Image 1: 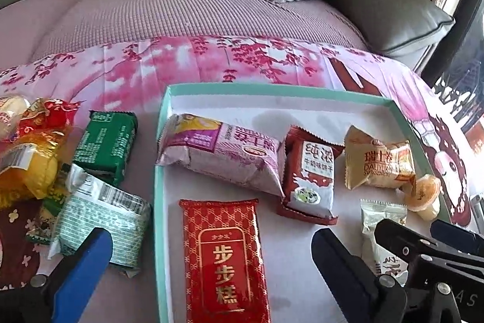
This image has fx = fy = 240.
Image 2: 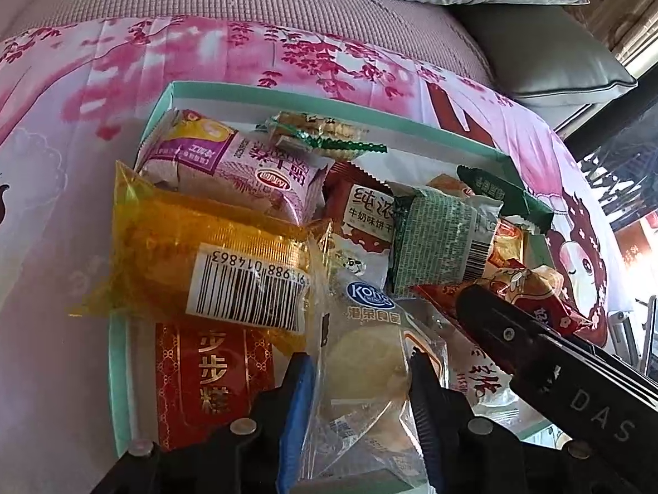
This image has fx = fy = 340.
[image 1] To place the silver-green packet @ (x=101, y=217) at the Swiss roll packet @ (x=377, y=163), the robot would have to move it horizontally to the right in the image.
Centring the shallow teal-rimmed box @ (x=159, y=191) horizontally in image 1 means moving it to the right.
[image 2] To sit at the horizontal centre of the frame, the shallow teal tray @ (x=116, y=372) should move right.
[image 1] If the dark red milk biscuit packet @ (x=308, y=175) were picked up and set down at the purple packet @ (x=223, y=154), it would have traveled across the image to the left.
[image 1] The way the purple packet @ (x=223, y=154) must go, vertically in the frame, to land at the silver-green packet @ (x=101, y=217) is down.
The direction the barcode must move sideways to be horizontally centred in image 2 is right.
